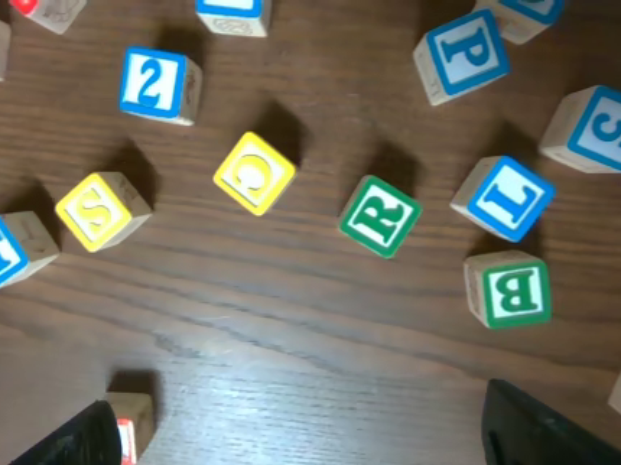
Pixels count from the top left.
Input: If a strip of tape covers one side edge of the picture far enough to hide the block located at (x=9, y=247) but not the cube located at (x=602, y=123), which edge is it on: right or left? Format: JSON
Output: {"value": "left"}
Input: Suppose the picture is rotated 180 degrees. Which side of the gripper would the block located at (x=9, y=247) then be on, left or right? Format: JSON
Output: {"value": "right"}
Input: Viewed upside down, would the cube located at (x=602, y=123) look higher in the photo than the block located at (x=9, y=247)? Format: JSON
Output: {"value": "no"}
